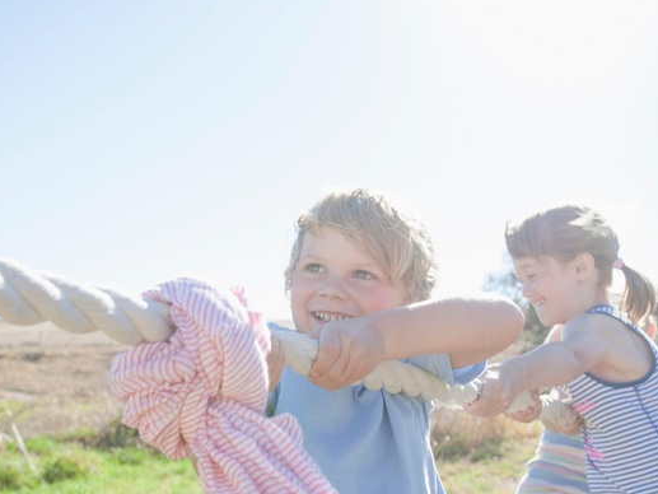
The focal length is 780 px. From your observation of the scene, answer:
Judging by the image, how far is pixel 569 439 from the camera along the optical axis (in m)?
3.10

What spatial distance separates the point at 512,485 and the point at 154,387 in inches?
235

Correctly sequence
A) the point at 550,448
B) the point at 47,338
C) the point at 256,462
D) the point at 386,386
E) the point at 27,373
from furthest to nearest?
the point at 47,338 → the point at 27,373 → the point at 550,448 → the point at 386,386 → the point at 256,462

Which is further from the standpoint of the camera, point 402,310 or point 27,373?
point 27,373

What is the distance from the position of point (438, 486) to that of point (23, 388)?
20.2 meters

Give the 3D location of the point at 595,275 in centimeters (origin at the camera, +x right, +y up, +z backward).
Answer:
(96, -10, -280)

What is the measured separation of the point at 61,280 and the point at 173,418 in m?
0.30

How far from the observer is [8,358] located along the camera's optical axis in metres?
25.7

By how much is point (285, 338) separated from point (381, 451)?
797mm

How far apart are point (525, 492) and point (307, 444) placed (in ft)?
4.37

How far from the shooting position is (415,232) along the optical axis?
2247 mm

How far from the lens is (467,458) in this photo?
7952 mm

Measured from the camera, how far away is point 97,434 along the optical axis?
383 inches

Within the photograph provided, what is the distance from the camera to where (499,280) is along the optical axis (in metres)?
17.4

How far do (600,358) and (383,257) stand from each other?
0.87m

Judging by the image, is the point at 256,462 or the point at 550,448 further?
the point at 550,448

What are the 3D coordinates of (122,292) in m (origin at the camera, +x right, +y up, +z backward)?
(-0.32, -0.07, -1.21)

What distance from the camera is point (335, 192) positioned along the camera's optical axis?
7.34ft

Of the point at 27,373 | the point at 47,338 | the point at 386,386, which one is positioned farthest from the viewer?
the point at 47,338

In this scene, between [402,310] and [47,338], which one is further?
[47,338]

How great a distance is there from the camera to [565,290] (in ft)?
9.03

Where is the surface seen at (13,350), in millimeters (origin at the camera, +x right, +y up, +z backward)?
(-11248, -3699, -27515)

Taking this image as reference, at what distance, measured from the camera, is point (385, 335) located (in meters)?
1.66
